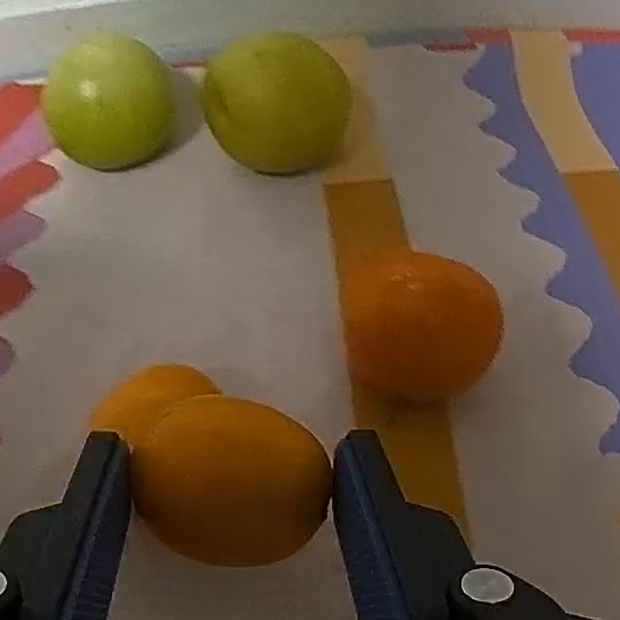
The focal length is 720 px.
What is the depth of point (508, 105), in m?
0.27
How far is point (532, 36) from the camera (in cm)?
27.2
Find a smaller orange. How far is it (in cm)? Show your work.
Pixel: (423, 322)
Endpoints: (344, 325), (502, 325)
Apparent size = 502 - 344 = 158 px
Real size ≈ 3.8 cm
Distance = focal length · real size / apparent size = 720 · 3.8 / 158 = 17.3 cm
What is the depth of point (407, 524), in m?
0.09
